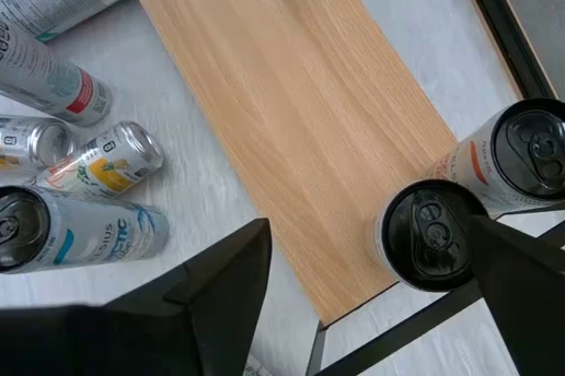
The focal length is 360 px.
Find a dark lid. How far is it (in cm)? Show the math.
Position in the image: (433, 207)
Opposite edges: (419, 287), (443, 181)
Size in pixels = sqrt((443 - 419)^2 + (287 - 181)^2) = 109 px
Real size: about 5.3 cm
Depth = focal length * real size / size in pixels = 360 * 5.3 / 109 = 17.5 cm
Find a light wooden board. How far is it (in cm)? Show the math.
Position in the image: (331, 129)
Opposite edges: (229, 154), (398, 58)
Size in pixels = sqrt((398 - 229)^2 + (154 - 58)^2) = 194 px
Real size: about 19.0 cm
Depth = focal length * real size / size in pixels = 360 * 19.0 / 194 = 35.3 cm
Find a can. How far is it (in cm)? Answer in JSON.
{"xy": [54, 230], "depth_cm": 22.2}
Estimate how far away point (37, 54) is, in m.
0.299
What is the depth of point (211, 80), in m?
0.353
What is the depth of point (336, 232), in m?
0.325
